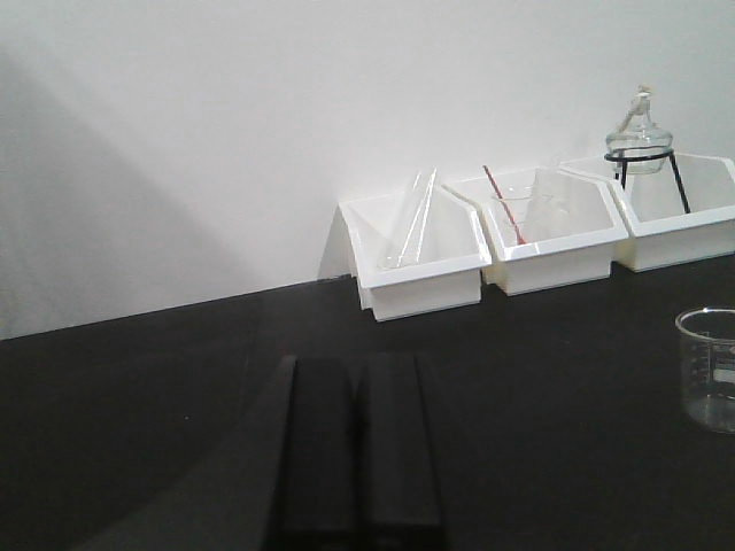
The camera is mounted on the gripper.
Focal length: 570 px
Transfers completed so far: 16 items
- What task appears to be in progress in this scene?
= The robot appears to be preparing to handle laboratory glassware on a dark surface.
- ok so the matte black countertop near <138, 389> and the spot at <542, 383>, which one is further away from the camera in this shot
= matte black countertop near <138, 389>
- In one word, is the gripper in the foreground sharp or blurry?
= Blurry
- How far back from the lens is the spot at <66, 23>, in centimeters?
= 75.0
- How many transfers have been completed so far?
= A total of 16 items have been transferred so far.
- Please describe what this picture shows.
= The picture shows a dark surface against a white wall, with three white bins holding various items, a clear glass vessel on a black ring stand, a clear beaker at the right edge, and a dark gripper in the foreground.
